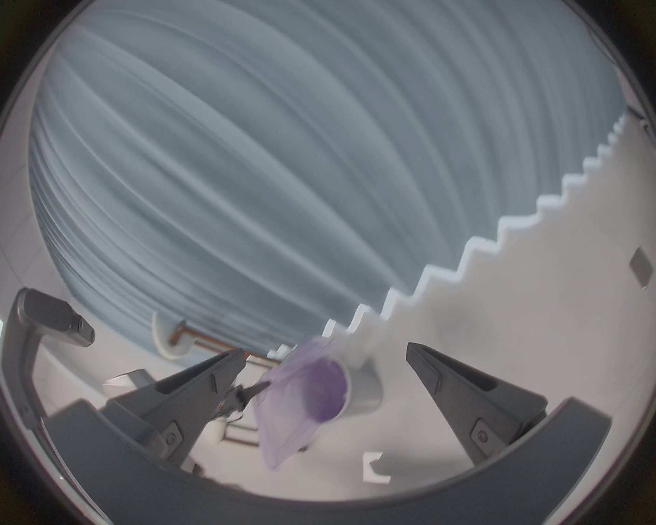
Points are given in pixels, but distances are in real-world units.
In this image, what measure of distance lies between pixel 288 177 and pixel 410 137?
31.8 centimetres

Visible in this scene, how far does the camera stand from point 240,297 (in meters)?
0.713

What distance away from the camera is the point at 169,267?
2.011 ft

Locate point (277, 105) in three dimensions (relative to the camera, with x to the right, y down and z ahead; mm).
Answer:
(-118, -379, 323)

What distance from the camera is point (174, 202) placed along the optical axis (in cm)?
43.9

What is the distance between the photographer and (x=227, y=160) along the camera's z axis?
402 millimetres

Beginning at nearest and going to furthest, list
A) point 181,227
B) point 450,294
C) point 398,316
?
point 181,227
point 450,294
point 398,316

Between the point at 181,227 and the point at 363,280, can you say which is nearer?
the point at 181,227

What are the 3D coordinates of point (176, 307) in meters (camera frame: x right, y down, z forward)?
(-0.858, 0.246, 0.799)

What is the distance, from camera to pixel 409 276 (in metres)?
0.648

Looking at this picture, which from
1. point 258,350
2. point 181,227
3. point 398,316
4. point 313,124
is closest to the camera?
point 313,124

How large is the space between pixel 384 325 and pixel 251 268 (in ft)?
1.937

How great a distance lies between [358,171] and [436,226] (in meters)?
0.273

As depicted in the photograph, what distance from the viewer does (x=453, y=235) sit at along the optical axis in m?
0.518

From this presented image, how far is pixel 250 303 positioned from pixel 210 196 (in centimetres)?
48.9

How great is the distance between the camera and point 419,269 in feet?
2.229

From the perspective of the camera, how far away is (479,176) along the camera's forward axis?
35.5 centimetres

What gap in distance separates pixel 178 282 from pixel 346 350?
84.9 centimetres

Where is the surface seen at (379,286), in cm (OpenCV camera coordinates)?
(22.9, 9.9, 74.6)

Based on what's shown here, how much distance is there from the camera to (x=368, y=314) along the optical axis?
32.39 inches

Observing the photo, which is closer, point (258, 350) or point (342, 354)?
point (342, 354)

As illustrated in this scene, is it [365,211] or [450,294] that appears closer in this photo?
[365,211]

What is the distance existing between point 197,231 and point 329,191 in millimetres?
439
